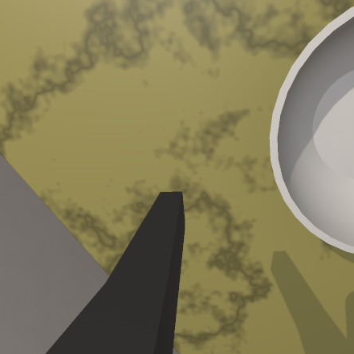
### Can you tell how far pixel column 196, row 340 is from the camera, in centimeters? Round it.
approx. 19 cm

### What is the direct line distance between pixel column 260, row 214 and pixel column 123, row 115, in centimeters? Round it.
approx. 9 cm

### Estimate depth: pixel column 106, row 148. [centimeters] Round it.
approx. 16 cm

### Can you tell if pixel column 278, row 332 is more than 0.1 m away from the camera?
yes

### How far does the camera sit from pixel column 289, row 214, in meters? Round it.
approx. 0.16 m

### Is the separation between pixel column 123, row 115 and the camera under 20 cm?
yes

